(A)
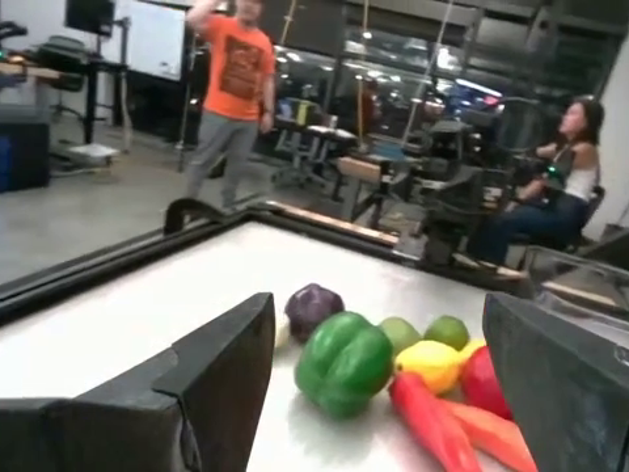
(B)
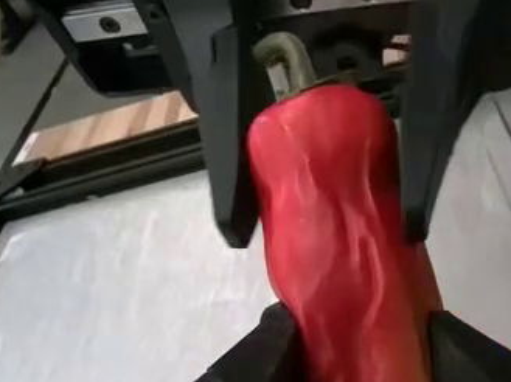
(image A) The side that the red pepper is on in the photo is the right.
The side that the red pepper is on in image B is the right.
